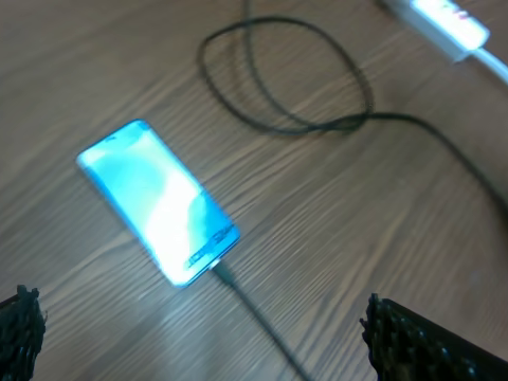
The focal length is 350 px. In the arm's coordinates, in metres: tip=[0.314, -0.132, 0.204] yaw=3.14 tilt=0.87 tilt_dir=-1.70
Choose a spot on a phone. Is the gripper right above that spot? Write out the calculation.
Phone: pixel (183, 228)
Spot straight below the gripper: (167, 328)
Error right in the picture ≈ 0.010 m
Error up in the picture ≈ 0.085 m
Picture right, in the arm's axes = (cos(yaw), sin(yaw)) = (cos(3.14), sin(3.14)) = (-1.000, 0.002)
Picture up, in the arm's axes = (-sin(yaw), cos(yaw)) = (-0.002, -1.000)
Move = error right × picture right + error up × picture up = 0.010 × (-1.000, 0.002) + 0.085 × (-0.002, -1.000) = (-0.010, -0.085) m
Target = tip + move = (0.314, -0.132) + (-0.010, -0.085) = (0.304, -0.217) m
Length of the move = √((-0.010)² + (-0.085)²) = 0.086 m
Lined up (within 0.02 m)? 0.086 ≥ 0.02, so no
